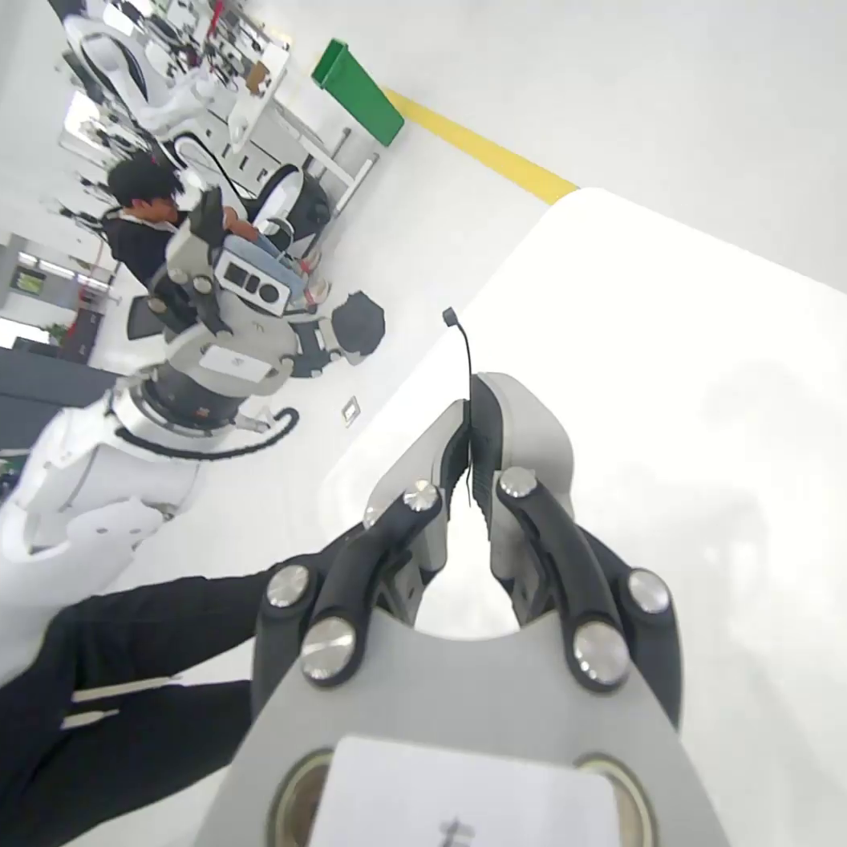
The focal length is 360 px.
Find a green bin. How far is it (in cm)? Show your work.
Position in the image: (358, 103)
Opposite edges: (345, 108), (372, 78)
Apparent size = sqrt((372 - 345)**2 + (108 - 78)**2) = 40 px
Physical size ~ 22.0 cm
Distance from the camera = focal length * physical size / apparent size = 360 * 22.0 / 40 = 198.0 cm
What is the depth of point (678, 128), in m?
1.11
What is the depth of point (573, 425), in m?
0.35
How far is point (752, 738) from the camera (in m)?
0.23
